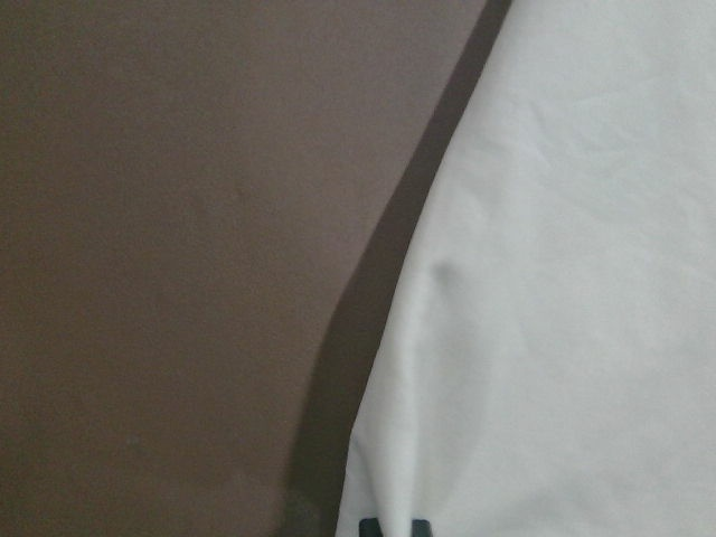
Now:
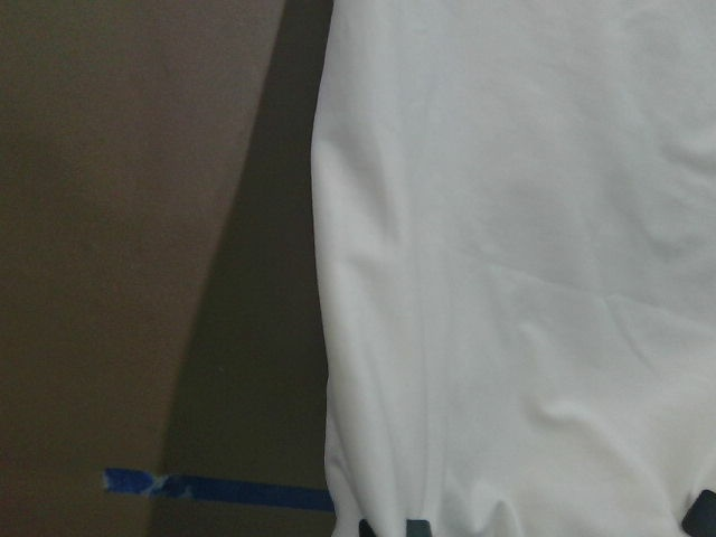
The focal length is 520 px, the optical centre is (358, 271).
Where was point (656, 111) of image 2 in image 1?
out of view
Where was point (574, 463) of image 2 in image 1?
out of view
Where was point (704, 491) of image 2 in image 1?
out of view
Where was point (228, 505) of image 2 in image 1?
out of view
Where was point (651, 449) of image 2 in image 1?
out of view
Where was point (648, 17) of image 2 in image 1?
out of view
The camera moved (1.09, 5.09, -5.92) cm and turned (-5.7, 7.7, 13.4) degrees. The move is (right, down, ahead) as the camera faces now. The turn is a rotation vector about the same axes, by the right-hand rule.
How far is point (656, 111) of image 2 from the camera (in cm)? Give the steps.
Same point in image 1: out of view, so can't triangulate
Depth by eye ≈ 27.8 cm
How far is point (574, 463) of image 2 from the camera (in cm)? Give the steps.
Same point in image 1: out of view, so can't triangulate
Depth by eye ≈ 25.4 cm
